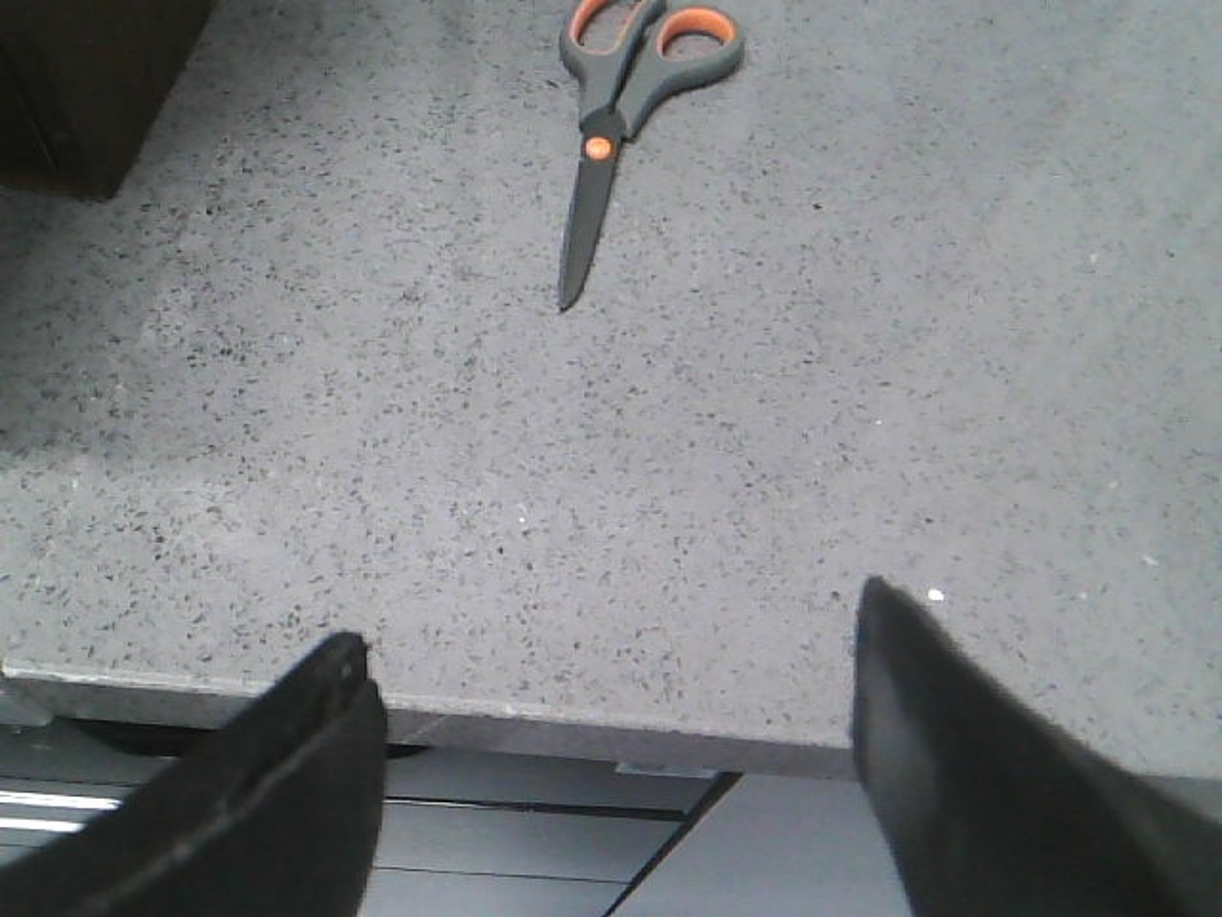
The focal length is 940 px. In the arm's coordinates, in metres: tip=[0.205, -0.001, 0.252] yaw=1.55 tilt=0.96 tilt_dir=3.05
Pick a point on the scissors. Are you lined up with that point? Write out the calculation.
Scissors: at (631, 77)
Going straight down, the gripper lands at: (578, 895)
Error right in the picture: about 0.021 m
Error up in the picture: about 0.317 m
Picture right, in the arm's axes = (cos(yaw), sin(yaw)) = (cos(1.55), sin(1.55)) = (0.021, 1.000)
Picture up, in the arm's axes = (-sin(yaw), cos(yaw)) = (-1.000, 0.021)
Move = error right * picture right + error up * picture up = 0.021 * (0.021, 1.000) + 0.317 * (-1.000, 0.021) = (-0.317, 0.028) m
Target = tip + move = (0.205, -0.001) + (-0.317, 0.028) = (-0.112, 0.027) m
Distance to move = sqrt((-0.317)^2 + 0.028^2) = 0.318 m
Lined up (within 0.02 m)? 0.318 >= 0.02, so no
